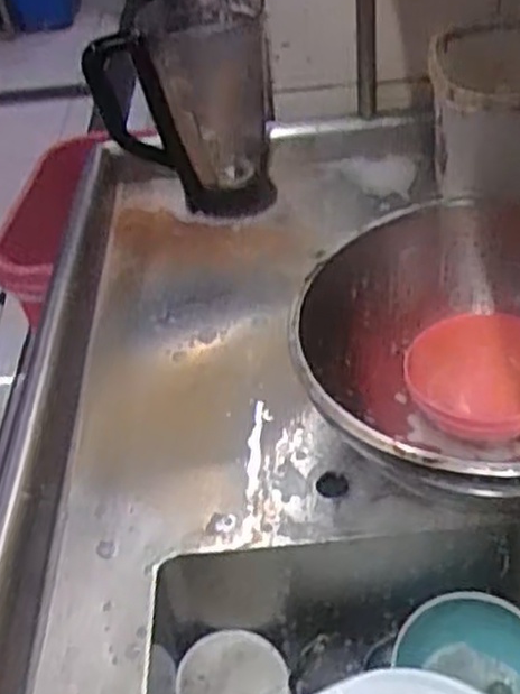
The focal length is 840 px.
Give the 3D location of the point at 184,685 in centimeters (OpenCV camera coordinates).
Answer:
(-6.6, 29.6, 74.6)

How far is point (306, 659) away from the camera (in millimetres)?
753

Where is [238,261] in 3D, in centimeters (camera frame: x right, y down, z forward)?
(-2.5, -10.0, 98.8)

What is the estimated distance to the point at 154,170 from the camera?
3.760 feet

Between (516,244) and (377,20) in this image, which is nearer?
(516,244)

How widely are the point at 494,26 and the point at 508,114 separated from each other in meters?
0.25

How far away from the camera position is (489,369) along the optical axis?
773 millimetres

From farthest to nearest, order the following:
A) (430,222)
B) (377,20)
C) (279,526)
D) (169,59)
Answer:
(377,20), (169,59), (430,222), (279,526)

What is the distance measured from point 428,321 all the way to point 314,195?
0.36 m

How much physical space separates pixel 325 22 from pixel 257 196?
245 mm

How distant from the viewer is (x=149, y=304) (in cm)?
96.1

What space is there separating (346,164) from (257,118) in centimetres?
13.3

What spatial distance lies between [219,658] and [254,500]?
0.507 ft

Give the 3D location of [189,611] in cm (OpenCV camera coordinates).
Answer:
(-6.3, 24.1, 77.6)

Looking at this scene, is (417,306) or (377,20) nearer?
(417,306)

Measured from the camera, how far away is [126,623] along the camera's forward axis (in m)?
0.67

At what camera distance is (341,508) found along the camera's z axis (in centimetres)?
72.5

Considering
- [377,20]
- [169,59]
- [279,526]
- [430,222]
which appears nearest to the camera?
[279,526]

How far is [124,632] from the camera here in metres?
0.66

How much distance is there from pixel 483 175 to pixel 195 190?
1.145 ft

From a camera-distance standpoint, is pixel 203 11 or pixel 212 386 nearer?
pixel 212 386

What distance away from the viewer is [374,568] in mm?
730

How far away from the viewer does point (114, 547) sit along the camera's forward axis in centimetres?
73.7
